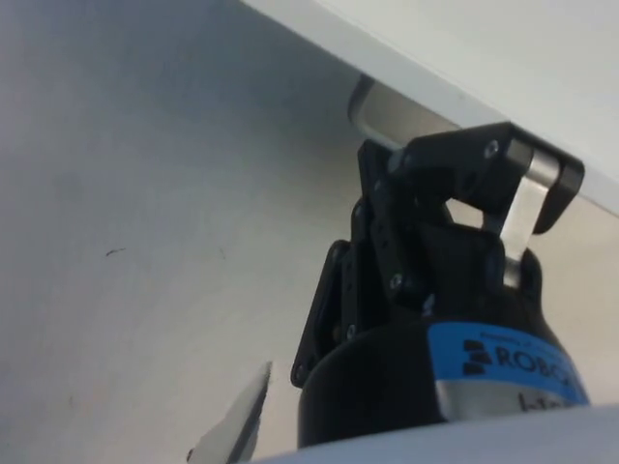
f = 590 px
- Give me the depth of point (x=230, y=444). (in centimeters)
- 50.1 centimeters
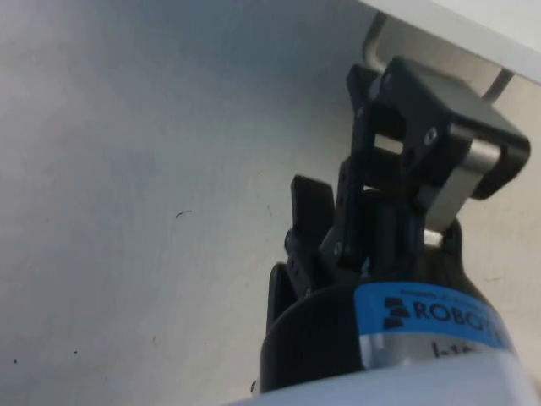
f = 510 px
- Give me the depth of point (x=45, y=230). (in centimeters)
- 47.1 centimeters
